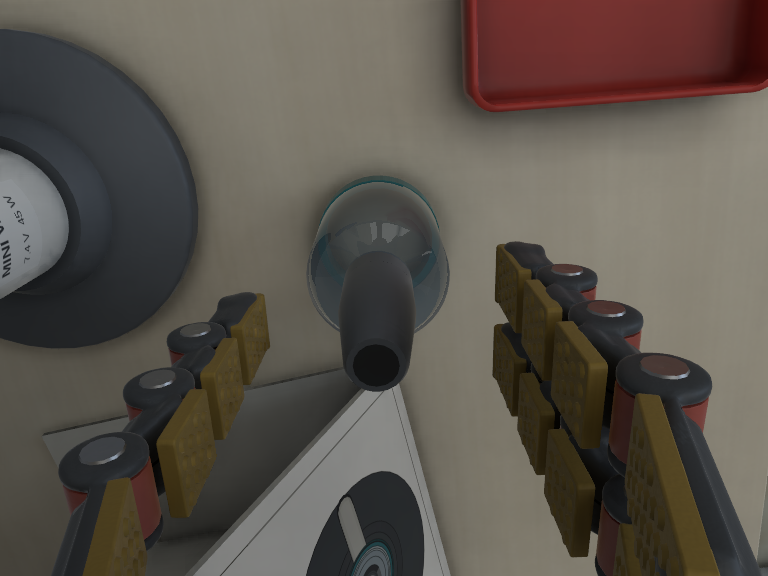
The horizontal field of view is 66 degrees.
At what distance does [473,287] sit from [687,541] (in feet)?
0.748

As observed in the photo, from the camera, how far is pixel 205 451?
0.409 feet

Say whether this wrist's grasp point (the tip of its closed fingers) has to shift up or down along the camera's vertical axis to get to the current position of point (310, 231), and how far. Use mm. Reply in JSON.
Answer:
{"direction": "up", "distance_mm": 42}

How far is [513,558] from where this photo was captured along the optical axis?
1.152 feet

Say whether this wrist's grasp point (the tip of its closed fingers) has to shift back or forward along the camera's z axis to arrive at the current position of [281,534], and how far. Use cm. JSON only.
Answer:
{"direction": "forward", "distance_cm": 6.0}

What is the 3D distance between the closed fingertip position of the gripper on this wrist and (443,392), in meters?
0.153

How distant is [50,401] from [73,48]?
0.588 feet

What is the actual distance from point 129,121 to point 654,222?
0.786 ft

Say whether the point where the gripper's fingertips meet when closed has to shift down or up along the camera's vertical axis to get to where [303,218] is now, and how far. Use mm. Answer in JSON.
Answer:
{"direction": "up", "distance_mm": 48}

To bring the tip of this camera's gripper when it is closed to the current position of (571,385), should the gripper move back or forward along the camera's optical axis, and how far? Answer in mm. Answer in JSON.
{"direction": "back", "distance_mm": 55}

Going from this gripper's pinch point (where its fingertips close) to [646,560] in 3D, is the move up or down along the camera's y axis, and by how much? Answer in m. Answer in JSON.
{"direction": "down", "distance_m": 0.021}

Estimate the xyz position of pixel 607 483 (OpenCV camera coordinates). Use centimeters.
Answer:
(4.3, 3.7, 11.4)

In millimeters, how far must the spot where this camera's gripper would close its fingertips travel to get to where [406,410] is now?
156

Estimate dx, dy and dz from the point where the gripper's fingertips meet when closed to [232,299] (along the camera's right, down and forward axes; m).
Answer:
(-0.044, -0.012, 0.007)

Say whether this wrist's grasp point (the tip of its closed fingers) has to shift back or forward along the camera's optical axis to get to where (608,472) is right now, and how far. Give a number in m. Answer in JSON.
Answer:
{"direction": "back", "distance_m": 0.050}

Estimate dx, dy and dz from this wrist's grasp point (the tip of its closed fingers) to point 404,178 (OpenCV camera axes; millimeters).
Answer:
(10, -65, 105)

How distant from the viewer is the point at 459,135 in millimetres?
267

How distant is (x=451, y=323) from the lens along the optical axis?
0.298m

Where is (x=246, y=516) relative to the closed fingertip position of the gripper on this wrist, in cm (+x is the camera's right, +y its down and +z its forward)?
(-4.9, 6.7, 4.6)

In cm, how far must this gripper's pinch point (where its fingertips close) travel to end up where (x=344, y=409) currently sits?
10.8
